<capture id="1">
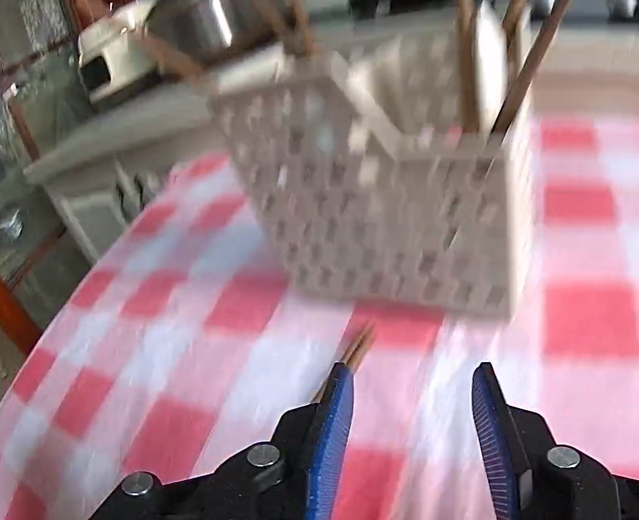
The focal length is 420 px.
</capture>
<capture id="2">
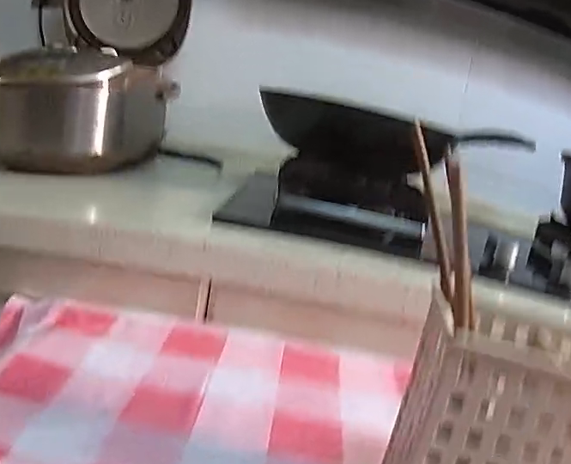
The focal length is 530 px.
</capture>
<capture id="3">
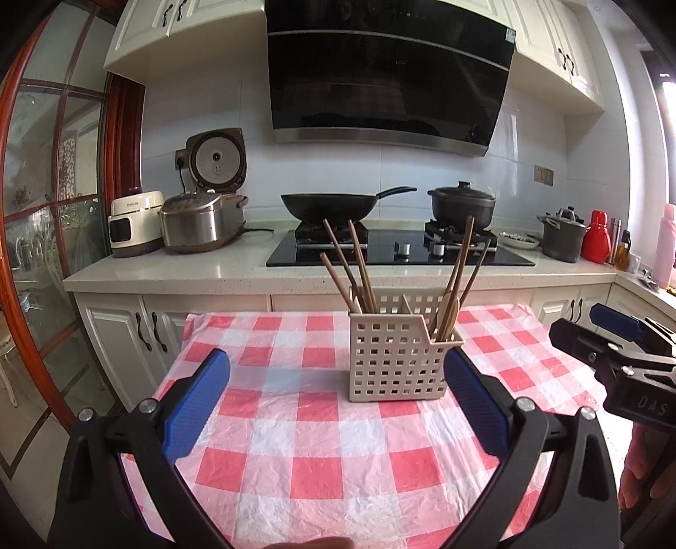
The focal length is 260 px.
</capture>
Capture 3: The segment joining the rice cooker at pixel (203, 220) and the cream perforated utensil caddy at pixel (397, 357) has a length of 69 centimetres.
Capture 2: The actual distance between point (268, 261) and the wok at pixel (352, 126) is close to 27 centimetres.
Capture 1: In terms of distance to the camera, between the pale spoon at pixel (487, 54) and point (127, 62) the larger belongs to point (127, 62).
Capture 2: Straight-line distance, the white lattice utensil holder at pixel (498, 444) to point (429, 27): 95 centimetres.
